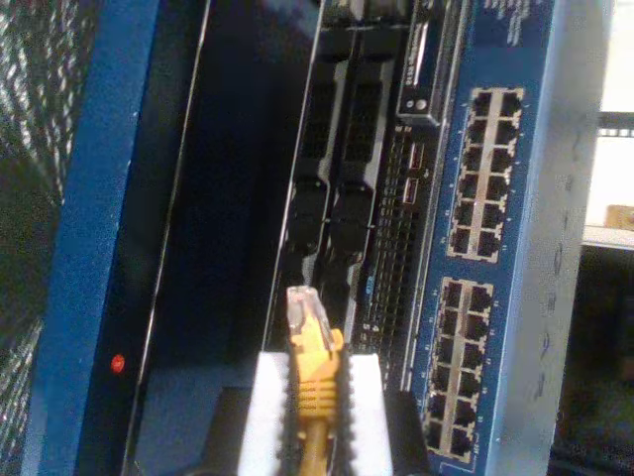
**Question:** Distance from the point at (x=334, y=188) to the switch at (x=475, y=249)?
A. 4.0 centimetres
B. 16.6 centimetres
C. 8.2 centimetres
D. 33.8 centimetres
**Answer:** C. 8.2 centimetres

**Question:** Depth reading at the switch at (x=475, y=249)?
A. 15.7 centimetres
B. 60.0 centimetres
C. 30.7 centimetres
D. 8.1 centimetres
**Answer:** C. 30.7 centimetres

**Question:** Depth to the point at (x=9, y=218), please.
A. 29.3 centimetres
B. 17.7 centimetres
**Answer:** A. 29.3 centimetres

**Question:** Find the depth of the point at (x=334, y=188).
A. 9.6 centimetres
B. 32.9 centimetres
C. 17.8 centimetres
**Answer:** B. 32.9 centimetres

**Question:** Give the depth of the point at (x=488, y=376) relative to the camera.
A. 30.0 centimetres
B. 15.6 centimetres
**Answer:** A. 30.0 centimetres

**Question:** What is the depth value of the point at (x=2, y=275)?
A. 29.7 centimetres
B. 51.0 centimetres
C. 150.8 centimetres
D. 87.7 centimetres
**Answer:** A. 29.7 centimetres

